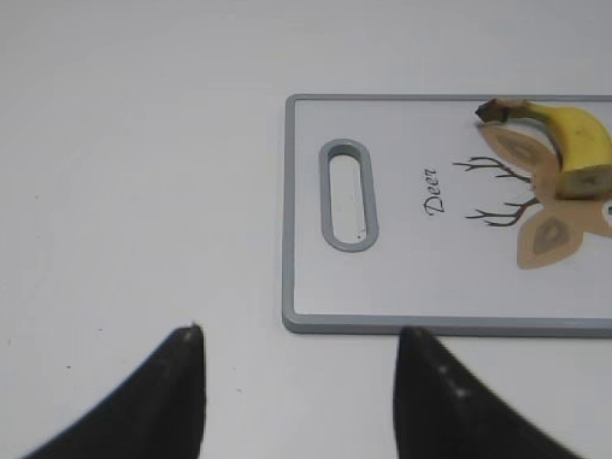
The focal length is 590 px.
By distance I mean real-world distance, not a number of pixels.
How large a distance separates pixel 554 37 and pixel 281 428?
1.505 feet

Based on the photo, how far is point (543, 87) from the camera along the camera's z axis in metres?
0.531

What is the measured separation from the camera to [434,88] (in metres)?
0.528

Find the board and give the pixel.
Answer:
[382, 293]

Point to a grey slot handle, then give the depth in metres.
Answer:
(346, 193), 0.446 metres

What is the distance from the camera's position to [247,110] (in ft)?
1.666

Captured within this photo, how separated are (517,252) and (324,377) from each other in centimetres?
16.2

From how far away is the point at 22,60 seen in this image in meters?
0.548

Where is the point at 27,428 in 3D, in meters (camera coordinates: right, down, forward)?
(-0.157, 0.112, 0.335)

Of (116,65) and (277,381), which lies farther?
(116,65)

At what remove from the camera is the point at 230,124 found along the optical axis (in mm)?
497

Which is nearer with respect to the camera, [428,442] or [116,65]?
[428,442]

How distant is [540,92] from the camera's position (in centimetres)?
52.6

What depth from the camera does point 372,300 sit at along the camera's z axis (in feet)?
1.261

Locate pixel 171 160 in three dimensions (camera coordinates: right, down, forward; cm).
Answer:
(-10.7, -5.5, 46.8)

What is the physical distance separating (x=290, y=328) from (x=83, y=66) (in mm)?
336

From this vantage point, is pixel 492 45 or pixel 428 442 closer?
pixel 428 442

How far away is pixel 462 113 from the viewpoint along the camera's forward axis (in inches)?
19.75

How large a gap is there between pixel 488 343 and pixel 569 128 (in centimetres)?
18.7
